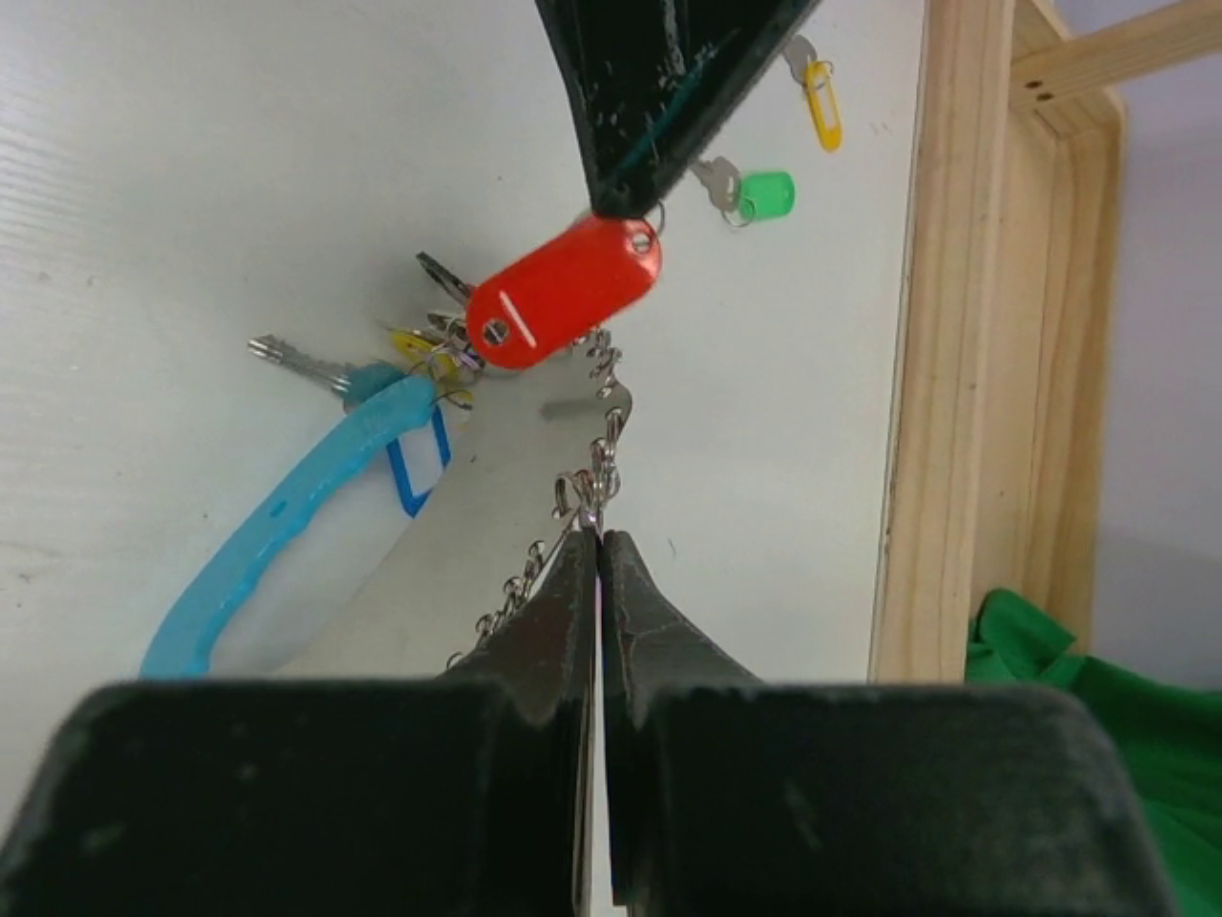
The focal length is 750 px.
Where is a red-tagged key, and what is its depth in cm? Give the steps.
Location: (600, 266)
Edges: (474, 346), (654, 231)
Apparent size = √((654 - 474)² + (346 - 231)²) = 214 px
Actual size ≈ 4.8 cm
Distance = focal length × actual size / apparent size = 750 × 4.8 / 214 = 16.8 cm
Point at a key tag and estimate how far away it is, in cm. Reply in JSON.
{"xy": [812, 71], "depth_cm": 40.5}
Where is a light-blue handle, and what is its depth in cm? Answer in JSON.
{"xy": [180, 650], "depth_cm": 21.6}
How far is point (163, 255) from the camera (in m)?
0.215
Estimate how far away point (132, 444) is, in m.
0.212
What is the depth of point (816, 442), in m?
0.423
